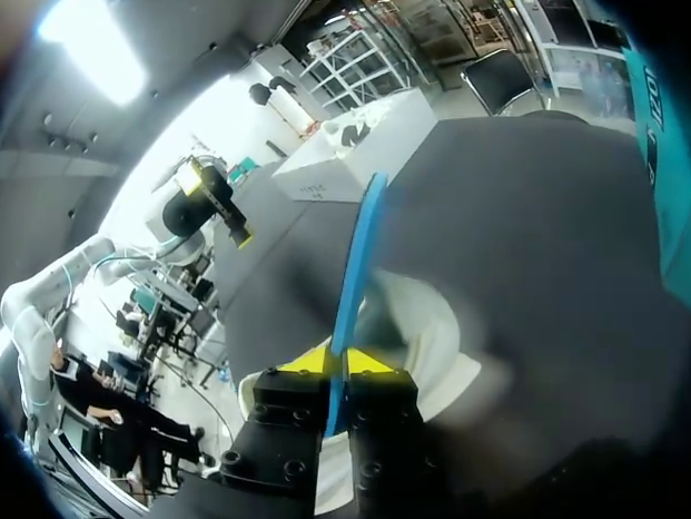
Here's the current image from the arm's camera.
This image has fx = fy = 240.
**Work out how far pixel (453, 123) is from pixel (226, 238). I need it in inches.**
My estimate is 40.5 in.

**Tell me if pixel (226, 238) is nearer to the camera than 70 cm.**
no

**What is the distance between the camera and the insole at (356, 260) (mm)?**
I'd say 104 mm.

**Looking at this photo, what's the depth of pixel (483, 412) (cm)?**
13.3 cm or so.

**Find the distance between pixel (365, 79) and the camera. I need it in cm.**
Approximately 293.1 cm.

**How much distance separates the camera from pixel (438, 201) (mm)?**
That's 306 mm.

